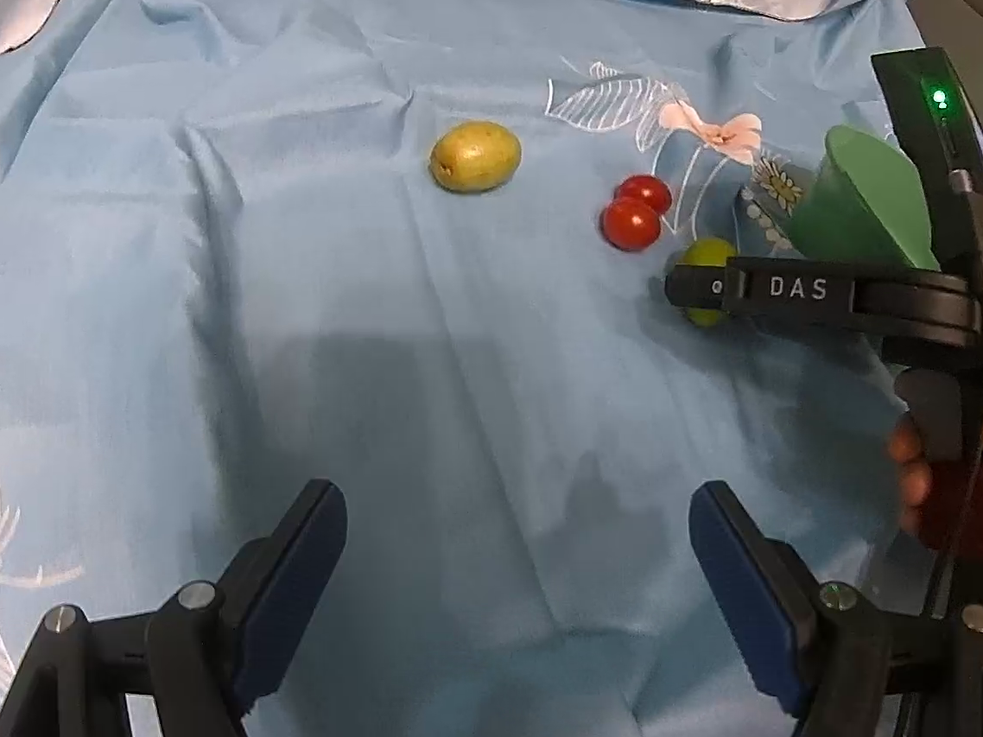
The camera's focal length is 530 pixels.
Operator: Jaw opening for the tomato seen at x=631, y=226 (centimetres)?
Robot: 3.0 cm
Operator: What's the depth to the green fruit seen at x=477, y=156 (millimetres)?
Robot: 239 mm
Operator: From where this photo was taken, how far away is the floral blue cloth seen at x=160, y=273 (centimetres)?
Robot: 15.2 cm
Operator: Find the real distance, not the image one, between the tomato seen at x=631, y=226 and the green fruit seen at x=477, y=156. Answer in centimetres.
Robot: 8.2 cm
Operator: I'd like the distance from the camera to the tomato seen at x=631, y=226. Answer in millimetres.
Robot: 253 mm
